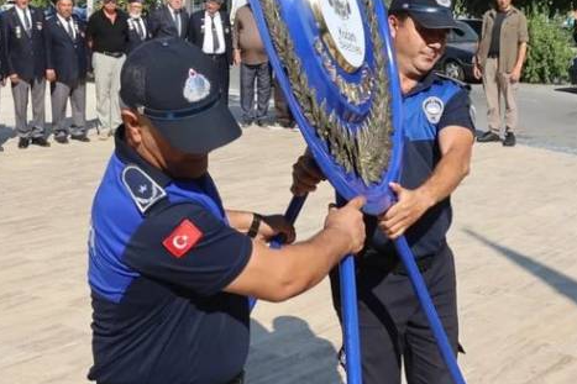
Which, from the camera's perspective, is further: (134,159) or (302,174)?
(302,174)

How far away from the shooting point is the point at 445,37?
11.9 ft

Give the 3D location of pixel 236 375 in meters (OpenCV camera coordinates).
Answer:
(-0.13, 0.47, 2.72)

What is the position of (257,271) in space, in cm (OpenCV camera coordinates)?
(-7, 18, 246)

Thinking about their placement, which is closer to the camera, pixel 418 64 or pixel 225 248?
pixel 225 248

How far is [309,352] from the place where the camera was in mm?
5714

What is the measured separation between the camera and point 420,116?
12.1 ft

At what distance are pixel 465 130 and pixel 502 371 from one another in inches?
87.0

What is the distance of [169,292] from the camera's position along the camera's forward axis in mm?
2505

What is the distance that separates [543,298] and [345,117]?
447 cm

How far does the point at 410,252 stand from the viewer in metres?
3.41

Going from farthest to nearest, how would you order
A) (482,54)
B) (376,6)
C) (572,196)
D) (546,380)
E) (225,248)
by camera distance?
(482,54), (572,196), (546,380), (376,6), (225,248)

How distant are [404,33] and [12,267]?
4542mm

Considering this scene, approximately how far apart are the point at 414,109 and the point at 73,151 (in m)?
9.51

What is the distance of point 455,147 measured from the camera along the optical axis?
3.63 m

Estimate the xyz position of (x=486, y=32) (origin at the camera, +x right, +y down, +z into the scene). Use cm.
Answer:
(237, -192, 1296)

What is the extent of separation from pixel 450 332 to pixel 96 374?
1.56m

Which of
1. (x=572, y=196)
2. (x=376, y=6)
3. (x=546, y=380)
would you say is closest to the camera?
(x=376, y=6)

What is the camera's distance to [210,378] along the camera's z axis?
261 cm

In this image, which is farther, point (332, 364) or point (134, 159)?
point (332, 364)

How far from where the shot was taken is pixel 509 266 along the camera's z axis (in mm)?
7557

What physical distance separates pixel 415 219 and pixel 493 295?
388cm

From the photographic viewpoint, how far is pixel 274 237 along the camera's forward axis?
3058mm
